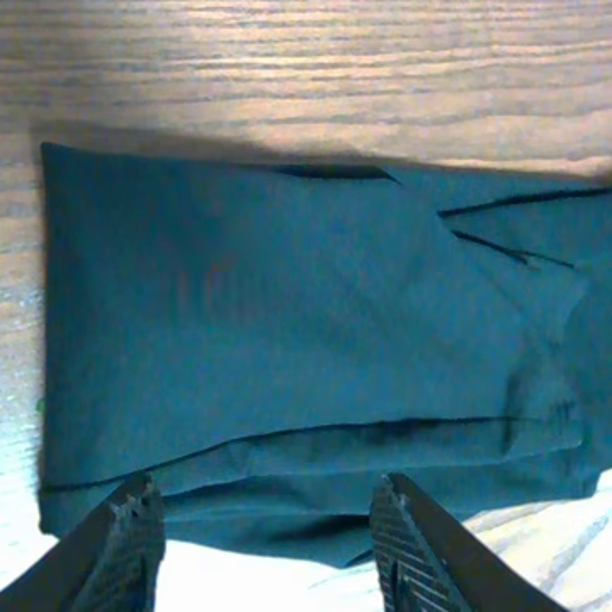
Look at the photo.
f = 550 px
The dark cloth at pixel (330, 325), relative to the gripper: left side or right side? right
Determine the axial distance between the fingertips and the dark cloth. 15.6 cm
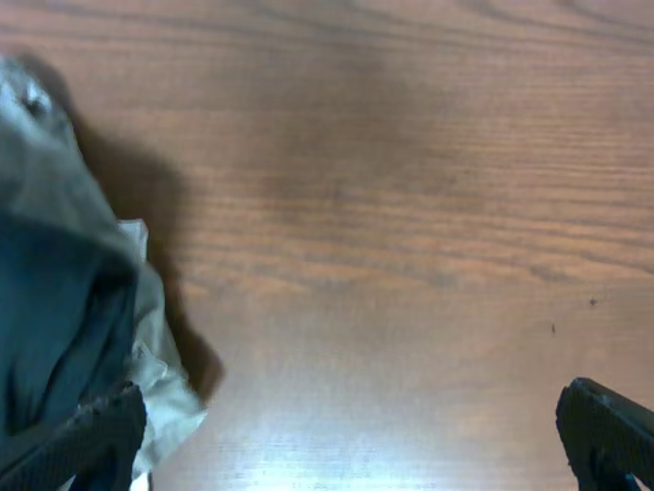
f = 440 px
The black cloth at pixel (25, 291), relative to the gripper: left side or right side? left
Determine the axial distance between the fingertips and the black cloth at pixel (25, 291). 8.2 cm
